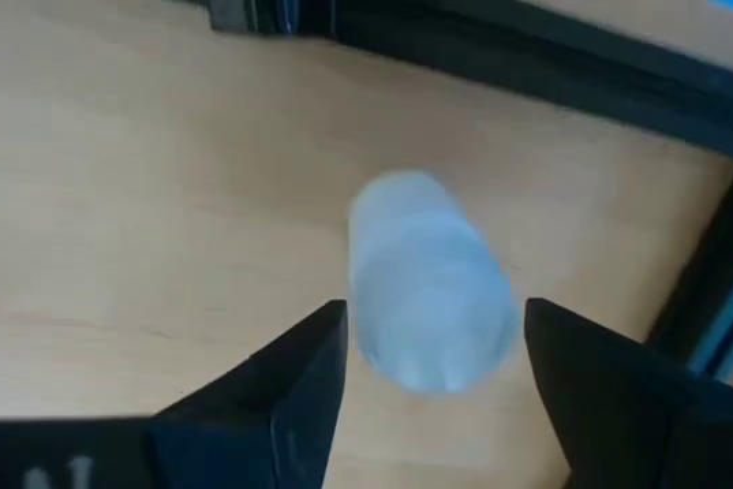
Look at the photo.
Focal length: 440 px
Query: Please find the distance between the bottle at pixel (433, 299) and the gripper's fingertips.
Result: The straight-line distance between the gripper tips and the bottle at pixel (433, 299) is 24 mm.
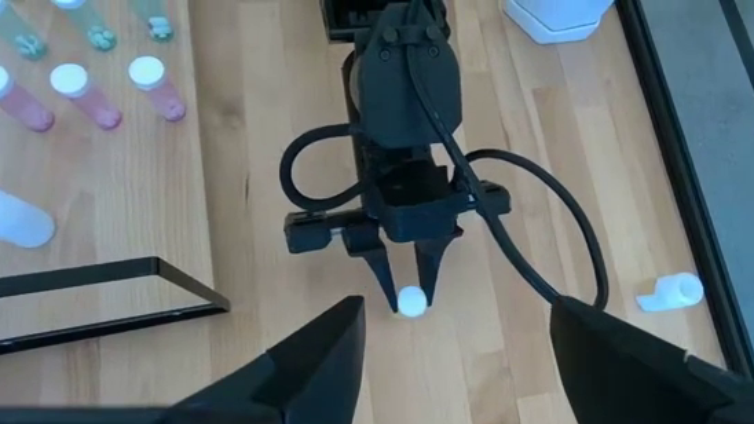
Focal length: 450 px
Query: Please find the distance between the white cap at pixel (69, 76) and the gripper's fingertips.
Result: The straight-line distance between the gripper tips and the white cap at pixel (69, 76) is 393 mm.
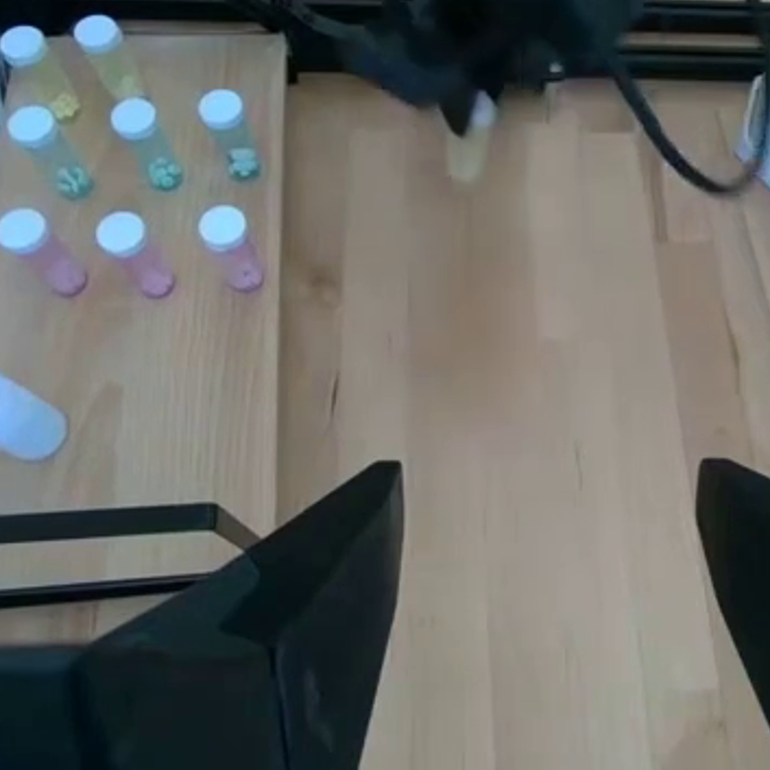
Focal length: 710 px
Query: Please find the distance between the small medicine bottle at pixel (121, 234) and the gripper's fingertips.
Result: The straight-line distance between the gripper tips and the small medicine bottle at pixel (121, 234) is 374 mm.
